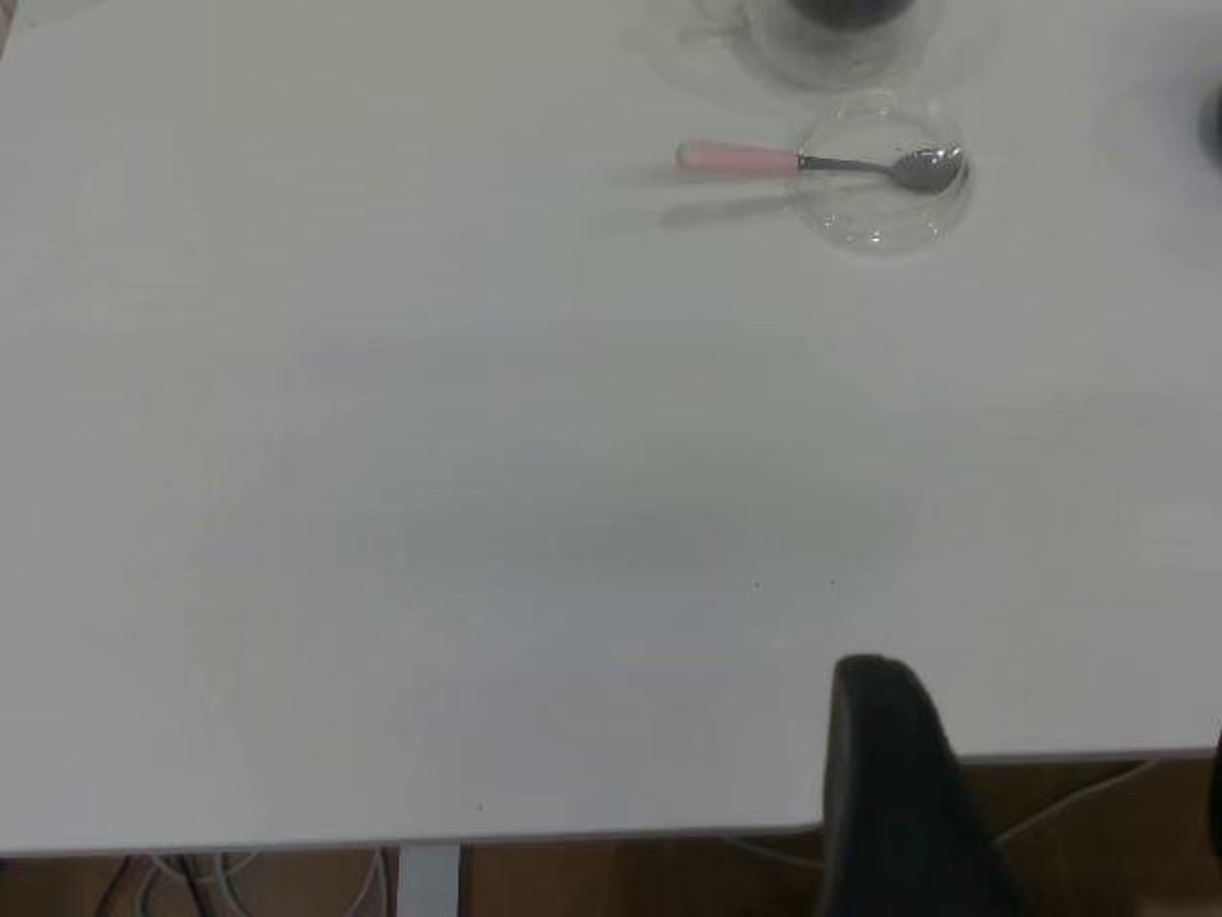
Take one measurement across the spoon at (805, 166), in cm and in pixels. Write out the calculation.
True size: about 14.3 cm
Endpoints: (678, 164), (959, 170)
Size in pixels = sqrt((959 - 678)^2 + (170 - 164)^2) = 281 px
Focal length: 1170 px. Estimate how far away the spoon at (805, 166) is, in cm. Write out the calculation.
Depth = focal length * true size / size in pixels = 1170 * 14.3 / 281 = 59.5 cm
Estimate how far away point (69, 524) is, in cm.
50.5
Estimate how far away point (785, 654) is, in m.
0.474
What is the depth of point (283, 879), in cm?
108.4
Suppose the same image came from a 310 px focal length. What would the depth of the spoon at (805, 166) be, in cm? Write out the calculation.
Depth = focal length * true size / size in pixels = 310 * 14.3 / 281 = 15.8 cm
